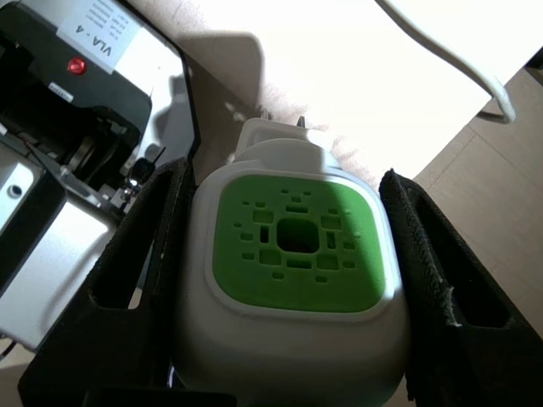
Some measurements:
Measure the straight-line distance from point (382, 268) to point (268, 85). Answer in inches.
7.9 inches
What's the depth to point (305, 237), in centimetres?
8.8 centimetres
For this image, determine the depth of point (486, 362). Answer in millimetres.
67 millimetres
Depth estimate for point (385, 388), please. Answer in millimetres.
78 millimetres
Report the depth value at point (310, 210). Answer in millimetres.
88 millimetres
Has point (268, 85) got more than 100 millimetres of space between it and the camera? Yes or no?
yes
